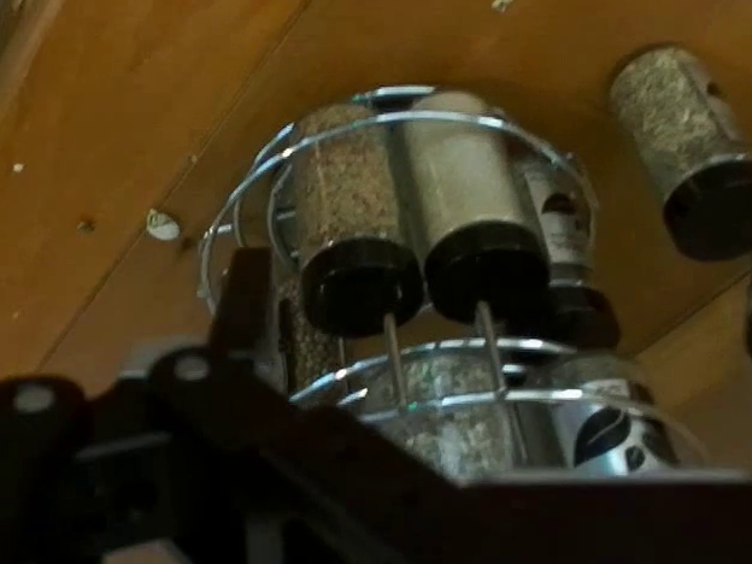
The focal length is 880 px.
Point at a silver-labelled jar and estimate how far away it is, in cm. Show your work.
Location: (723, 194)
Opposite edges: (651, 181), (738, 124)
Size in the image = √((738 - 651)² + (181 - 124)²) = 104 px
True size ≈ 3.9 cm
Distance = focal length · true size / size in the image = 880 · 3.9 / 104 = 33.0 cm
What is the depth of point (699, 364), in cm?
49.3
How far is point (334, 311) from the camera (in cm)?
30.6
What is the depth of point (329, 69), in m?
0.372
